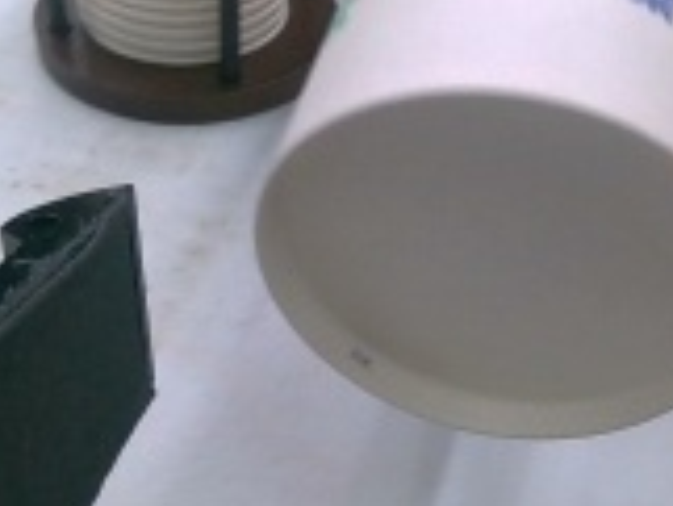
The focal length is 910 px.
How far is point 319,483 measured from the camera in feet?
0.703

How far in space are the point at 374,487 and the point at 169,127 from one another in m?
0.145

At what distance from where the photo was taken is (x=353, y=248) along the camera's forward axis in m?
0.109

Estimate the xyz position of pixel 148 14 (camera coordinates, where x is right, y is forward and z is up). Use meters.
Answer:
(-0.059, 0.293, 0.076)

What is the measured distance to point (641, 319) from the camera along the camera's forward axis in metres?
0.106

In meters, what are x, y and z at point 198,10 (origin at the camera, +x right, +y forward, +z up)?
(-0.043, 0.291, 0.077)

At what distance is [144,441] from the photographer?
22.0 cm

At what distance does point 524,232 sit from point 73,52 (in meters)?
0.246

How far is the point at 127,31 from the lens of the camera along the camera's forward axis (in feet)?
0.984

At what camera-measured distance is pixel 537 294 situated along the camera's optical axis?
107 mm

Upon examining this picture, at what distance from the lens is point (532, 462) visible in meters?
0.220

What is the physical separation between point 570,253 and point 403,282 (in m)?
0.021

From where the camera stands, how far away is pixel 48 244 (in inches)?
3.72

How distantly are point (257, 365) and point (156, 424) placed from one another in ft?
0.095

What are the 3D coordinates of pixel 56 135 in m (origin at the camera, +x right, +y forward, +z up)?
(-0.088, 0.297, 0.038)

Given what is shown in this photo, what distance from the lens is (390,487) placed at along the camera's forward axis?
0.214 meters
